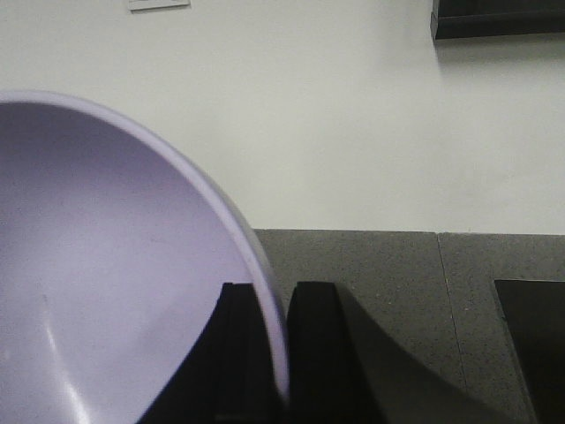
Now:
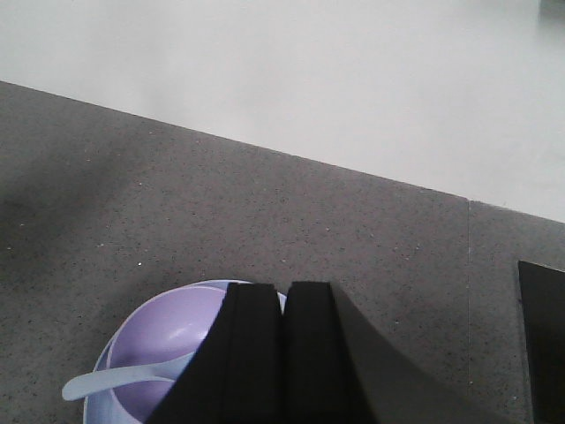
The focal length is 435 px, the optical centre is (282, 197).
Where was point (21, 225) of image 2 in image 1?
hidden
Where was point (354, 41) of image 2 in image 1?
[292, 119]
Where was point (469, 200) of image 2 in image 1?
[437, 234]
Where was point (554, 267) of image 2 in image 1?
[530, 278]
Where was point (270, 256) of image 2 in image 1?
hidden
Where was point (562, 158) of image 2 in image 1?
[505, 177]
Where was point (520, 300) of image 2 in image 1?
[504, 318]
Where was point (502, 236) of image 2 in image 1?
[475, 260]
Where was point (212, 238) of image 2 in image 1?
hidden
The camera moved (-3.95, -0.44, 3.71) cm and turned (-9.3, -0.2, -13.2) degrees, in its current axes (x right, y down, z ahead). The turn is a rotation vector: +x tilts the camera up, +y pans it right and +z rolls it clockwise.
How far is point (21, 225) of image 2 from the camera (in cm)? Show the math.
In image 1: hidden, so can't triangulate
Estimated depth ≈ 54.2 cm
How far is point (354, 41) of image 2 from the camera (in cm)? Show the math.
In image 1: (292, 119)
Lens distortion: small
With the camera's turn undone = (292, 119) rotated by (9.3, 0.2, 13.2) degrees = (321, 49)
Parallax in x = 321 − 354 = -33 px
Pixels from centre = 321 − 282 = 39 px
Depth = (focal length × move right − pixels from centre × move ahead) ÷ parallax = (435 × (-3.95) − 39 × 3.71) ÷ (-33) = (-1718.25 − 144.69) ÷ (-33) = -1862.94 ÷ (-33) = 56.5 cm
